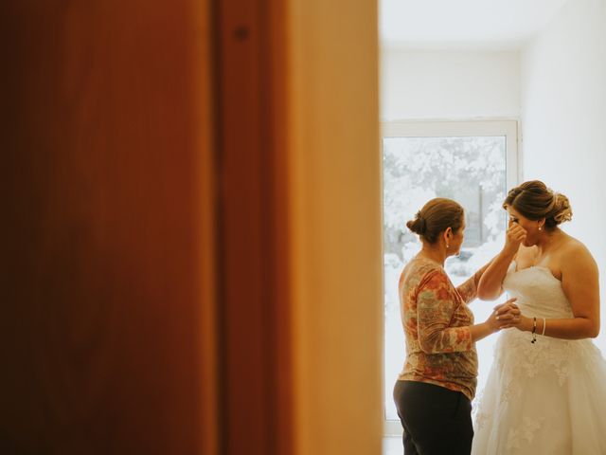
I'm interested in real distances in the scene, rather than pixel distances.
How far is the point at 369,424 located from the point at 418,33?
314 centimetres

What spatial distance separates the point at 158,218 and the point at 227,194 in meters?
0.05

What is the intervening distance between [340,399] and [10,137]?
371 millimetres

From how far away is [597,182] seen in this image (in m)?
2.37

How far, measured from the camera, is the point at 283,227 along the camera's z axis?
0.33 m

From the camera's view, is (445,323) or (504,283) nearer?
(445,323)

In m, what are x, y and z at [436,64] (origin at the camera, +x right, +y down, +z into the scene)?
(1.01, -1.24, 3.49)

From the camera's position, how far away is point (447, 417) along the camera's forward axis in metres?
1.69

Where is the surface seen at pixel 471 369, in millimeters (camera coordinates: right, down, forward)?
(638, 537, 1736)

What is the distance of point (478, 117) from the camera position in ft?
11.5

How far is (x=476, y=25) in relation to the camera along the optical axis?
3053mm

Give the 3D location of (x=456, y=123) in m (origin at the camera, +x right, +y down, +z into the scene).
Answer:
(1.19, -0.80, 3.52)

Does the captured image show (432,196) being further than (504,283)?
Yes

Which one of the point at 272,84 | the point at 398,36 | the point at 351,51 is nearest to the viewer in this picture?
the point at 272,84

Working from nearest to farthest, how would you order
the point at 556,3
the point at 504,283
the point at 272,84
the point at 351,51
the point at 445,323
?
the point at 272,84
the point at 351,51
the point at 445,323
the point at 504,283
the point at 556,3

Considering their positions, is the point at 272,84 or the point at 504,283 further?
the point at 504,283

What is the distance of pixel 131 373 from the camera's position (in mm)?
331

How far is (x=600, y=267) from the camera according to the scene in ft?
7.77

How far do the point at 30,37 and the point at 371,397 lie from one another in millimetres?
545

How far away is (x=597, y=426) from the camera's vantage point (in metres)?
1.88

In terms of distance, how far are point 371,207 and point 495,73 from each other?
334 cm

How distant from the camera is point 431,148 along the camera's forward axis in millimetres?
3584

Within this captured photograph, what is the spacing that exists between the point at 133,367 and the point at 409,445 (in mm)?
1872
